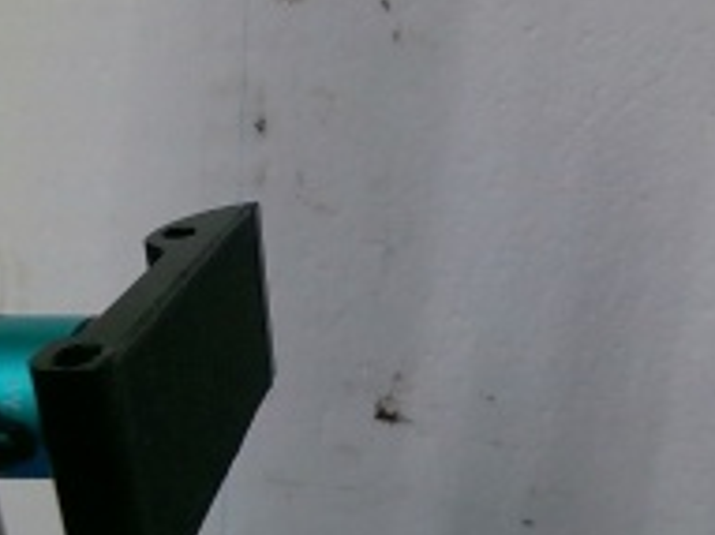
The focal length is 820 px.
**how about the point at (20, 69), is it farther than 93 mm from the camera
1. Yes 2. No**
1.

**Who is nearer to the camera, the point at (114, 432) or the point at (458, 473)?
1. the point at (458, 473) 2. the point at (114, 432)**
2.

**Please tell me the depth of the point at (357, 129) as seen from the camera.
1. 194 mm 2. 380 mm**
1.

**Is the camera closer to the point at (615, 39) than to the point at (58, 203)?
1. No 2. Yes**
2.

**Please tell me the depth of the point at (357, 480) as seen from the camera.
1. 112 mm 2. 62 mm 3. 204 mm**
3.

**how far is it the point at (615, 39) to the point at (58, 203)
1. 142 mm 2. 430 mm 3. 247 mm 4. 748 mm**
1.

